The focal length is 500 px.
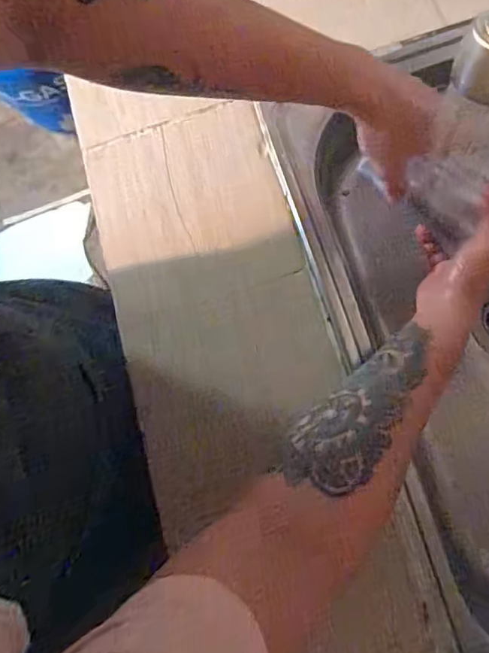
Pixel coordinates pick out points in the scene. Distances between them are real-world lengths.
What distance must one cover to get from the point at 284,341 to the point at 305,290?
49mm

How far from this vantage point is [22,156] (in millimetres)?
1468

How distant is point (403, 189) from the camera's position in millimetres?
411

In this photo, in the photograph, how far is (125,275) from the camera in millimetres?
508

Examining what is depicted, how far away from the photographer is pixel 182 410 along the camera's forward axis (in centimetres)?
46.5

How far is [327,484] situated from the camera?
0.339m

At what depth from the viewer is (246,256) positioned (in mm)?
490

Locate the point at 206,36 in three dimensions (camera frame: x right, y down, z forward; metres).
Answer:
(-0.022, -0.188, 0.298)

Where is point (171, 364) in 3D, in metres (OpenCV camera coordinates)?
(-0.051, 0.018, 0.483)

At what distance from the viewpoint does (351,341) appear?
46.2cm

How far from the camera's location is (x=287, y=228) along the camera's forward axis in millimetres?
483

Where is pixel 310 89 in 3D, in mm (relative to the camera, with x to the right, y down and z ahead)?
(49, -172, 325)

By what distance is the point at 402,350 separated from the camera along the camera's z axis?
1.341 feet
